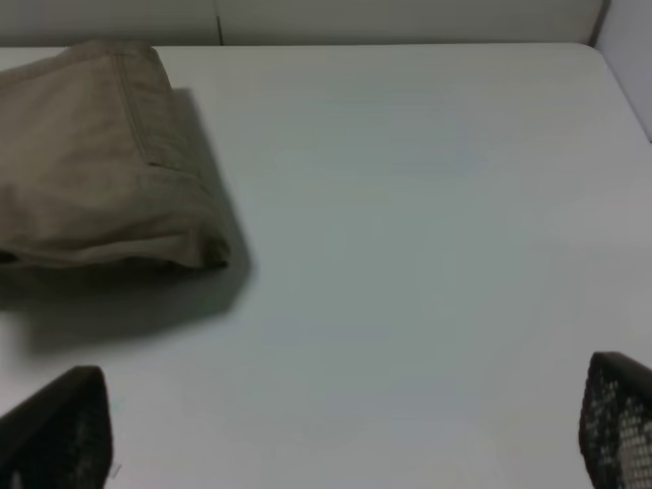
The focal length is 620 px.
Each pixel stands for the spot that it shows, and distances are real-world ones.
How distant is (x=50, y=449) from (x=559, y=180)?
0.521m

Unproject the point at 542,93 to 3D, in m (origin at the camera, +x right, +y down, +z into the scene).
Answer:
(0.213, -0.152, 0.624)

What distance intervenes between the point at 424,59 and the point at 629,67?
0.204 m

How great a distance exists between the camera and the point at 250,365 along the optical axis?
42.1cm

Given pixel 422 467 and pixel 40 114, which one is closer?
pixel 422 467

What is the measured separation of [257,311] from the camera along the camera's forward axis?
45.0cm

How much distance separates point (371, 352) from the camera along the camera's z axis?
1.405 feet

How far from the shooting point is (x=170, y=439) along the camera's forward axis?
1.271 feet

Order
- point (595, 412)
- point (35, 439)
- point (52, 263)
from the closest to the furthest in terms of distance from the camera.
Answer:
point (35, 439)
point (595, 412)
point (52, 263)

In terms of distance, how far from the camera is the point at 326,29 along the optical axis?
0.678 meters

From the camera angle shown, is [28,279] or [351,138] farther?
[351,138]

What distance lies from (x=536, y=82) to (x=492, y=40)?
9.2 centimetres

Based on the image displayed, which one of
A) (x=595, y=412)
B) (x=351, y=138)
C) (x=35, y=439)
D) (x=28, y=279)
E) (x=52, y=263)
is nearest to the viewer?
(x=35, y=439)

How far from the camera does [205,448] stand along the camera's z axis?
1.260 feet

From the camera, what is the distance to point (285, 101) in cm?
60.8

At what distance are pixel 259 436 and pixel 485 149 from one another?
0.331 meters

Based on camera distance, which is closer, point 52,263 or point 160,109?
point 52,263

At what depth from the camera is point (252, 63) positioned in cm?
64.8

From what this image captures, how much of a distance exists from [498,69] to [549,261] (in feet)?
0.837

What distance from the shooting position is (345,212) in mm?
514

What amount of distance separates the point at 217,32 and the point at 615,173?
1.400 ft

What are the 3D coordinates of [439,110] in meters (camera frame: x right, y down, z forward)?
(0.108, -0.131, 0.604)

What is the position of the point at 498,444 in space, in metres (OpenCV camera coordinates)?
(0.106, 0.124, 0.388)
